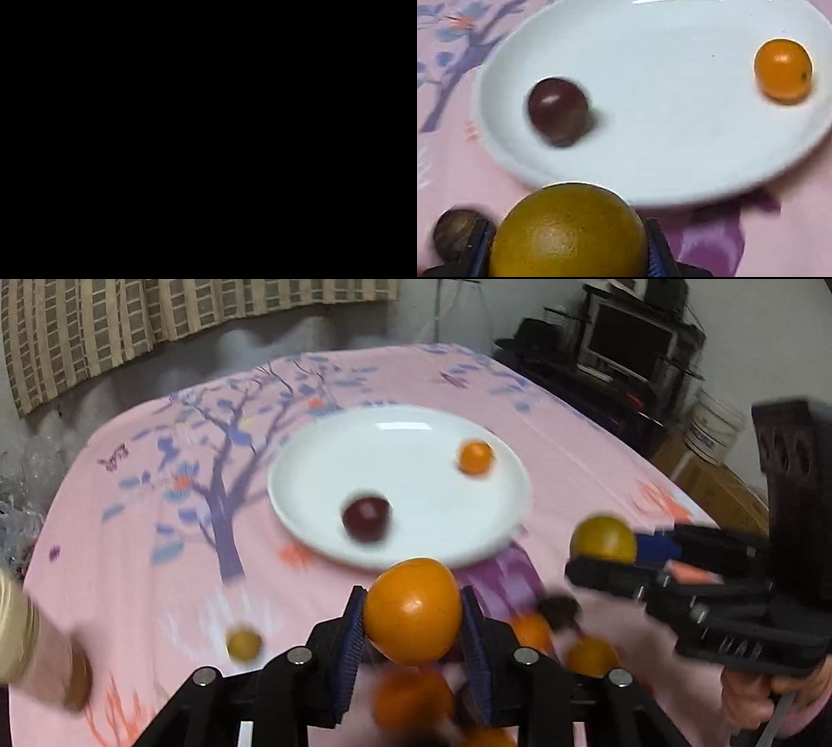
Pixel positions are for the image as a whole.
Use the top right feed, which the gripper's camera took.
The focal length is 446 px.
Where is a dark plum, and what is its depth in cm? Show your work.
Location: (557, 111)
Opposite edges: (535, 129), (583, 91)
Apparent span = sqrt((583 - 535)^2 + (129 - 91)^2) = 61 px
Real span: about 3.8 cm
Distance = focal length * real span / apparent span = 446 * 3.8 / 61 = 27.8 cm
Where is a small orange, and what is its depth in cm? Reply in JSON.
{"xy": [782, 69], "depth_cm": 24.6}
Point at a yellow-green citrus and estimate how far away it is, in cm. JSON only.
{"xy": [566, 255], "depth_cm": 9.5}
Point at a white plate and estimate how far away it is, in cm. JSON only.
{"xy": [817, 124], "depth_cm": 21.1}
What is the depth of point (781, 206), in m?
0.211
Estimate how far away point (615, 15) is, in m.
0.385
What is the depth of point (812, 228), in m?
0.195
